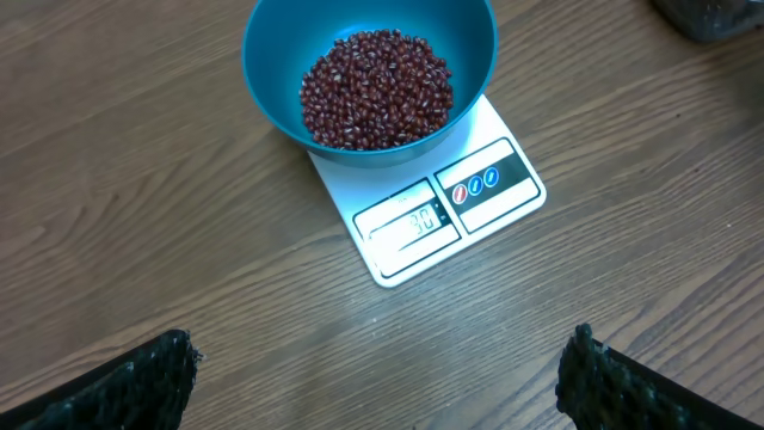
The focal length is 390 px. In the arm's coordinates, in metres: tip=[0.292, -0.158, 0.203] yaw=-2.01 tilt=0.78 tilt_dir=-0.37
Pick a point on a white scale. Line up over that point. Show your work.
White scale: at (436, 209)
Spot straight below the gripper: (399, 347)
Gap right in the image: about 0.028 m
Gap up in the image: about 0.102 m
Image right, in the arm's axes = (cos(yaw), sin(yaw)) = (cos(-2.01), sin(-2.01)) = (-0.425, -0.905)
Image up, in the arm's axes = (-sin(yaw), cos(yaw)) = (0.905, -0.425)
Move = gap right * image right + gap up * image up = 0.028 * (-0.425, -0.905) + 0.102 * (0.905, -0.425) = (0.080, -0.069) m
Target = tip + move = (0.292, -0.158) + (0.080, -0.069) = (0.372, -0.227) m
Distance to move = sqrt(0.080^2 + (-0.069)^2) = 0.106 m
Lined up before moving (within 0.02 m)? 0.106 >= 0.02, so no
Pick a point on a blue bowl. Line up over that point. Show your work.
Blue bowl: at (371, 72)
Spot straight below the gripper: (399, 347)
Gap right in the image: about -0.021 m
Gap up in the image: about 0.205 m
Image right, in the arm's axes = (cos(yaw), sin(yaw)) = (cos(-2.01), sin(-2.01)) = (-0.425, -0.905)
Image up, in the arm's axes = (-sin(yaw), cos(yaw)) = (0.905, -0.425)
Move = gap right * image right + gap up * image up = -0.021 * (-0.425, -0.905) + 0.205 * (0.905, -0.425) = (0.194, -0.068) m
Target = tip + move = (0.292, -0.158) + (0.194, -0.068) = (0.486, -0.226) m
Distance to move = sqrt(0.194^2 + (-0.068)^2) = 0.206 m
Lined up before moving (within 0.02 m)? 0.206 >= 0.02, so no
